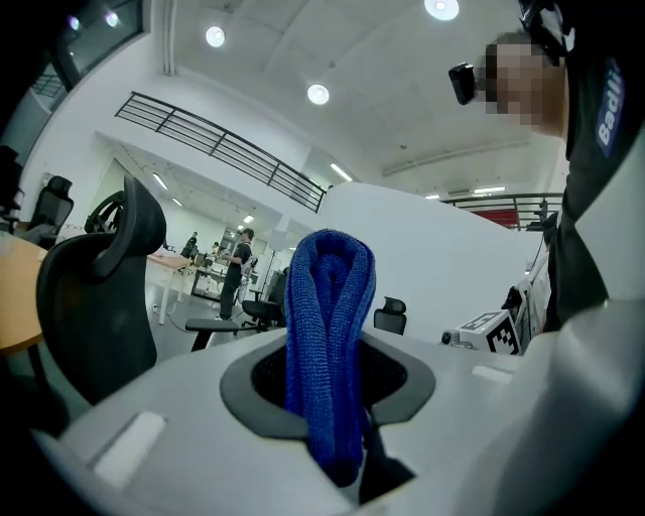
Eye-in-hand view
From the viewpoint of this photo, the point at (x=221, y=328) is 55.5 cm away.
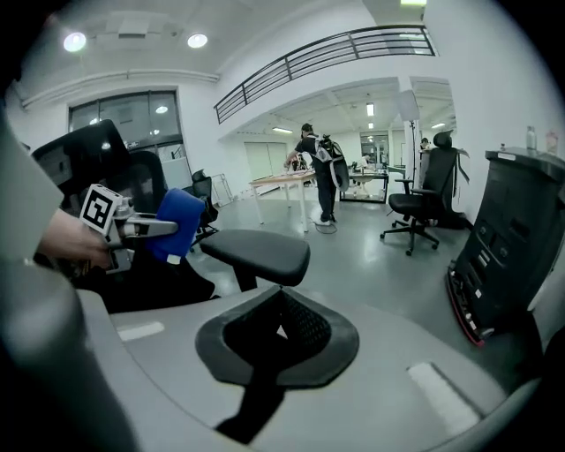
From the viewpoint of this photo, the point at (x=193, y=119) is 328.2 cm away.
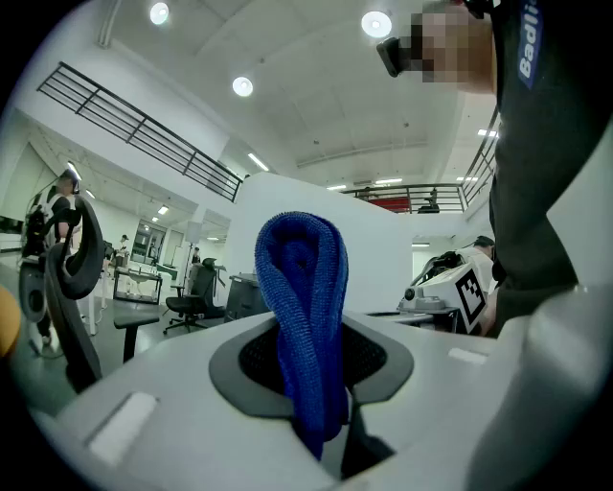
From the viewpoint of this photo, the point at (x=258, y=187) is 338.6 cm away.
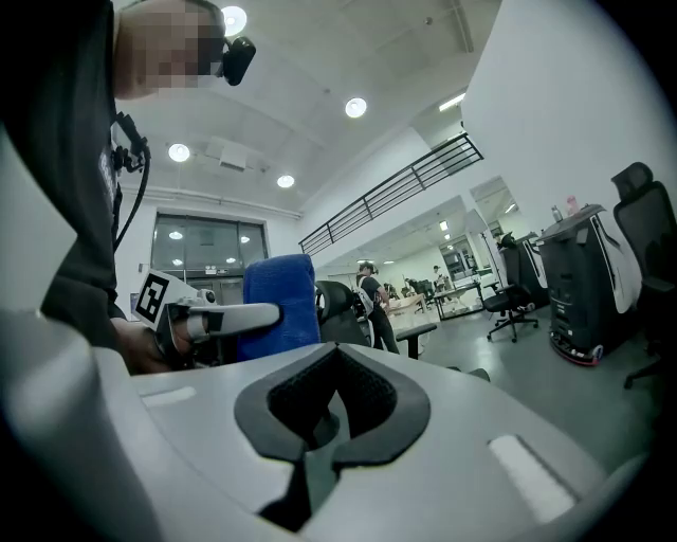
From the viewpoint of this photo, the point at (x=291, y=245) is 589.6 cm away.
